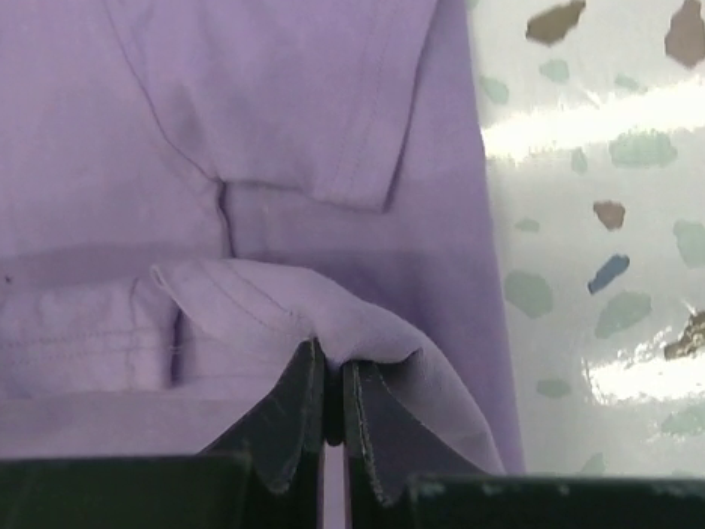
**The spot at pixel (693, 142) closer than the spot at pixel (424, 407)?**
no

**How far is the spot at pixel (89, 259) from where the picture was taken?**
25.2 cm

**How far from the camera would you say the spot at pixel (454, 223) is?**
20.9 cm

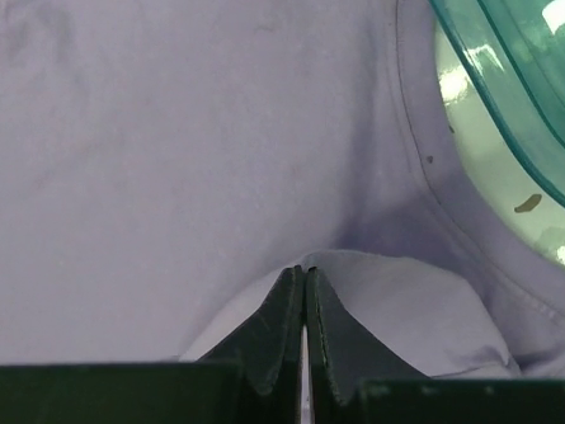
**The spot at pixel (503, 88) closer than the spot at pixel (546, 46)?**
yes

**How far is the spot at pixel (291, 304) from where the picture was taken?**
11.3 cm

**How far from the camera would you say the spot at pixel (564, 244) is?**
23.9 cm

